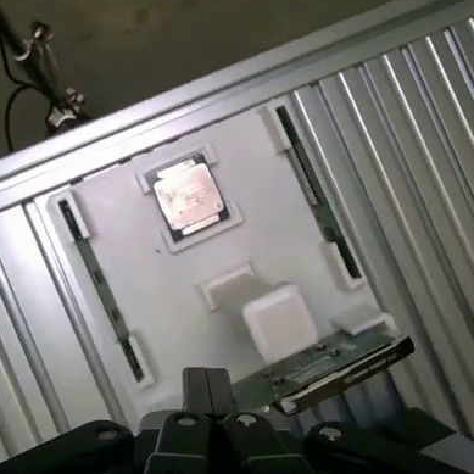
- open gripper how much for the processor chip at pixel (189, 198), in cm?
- I'd put it at 4.3 centimetres.
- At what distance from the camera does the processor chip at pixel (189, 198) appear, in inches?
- Somewhere near 13.6 inches.
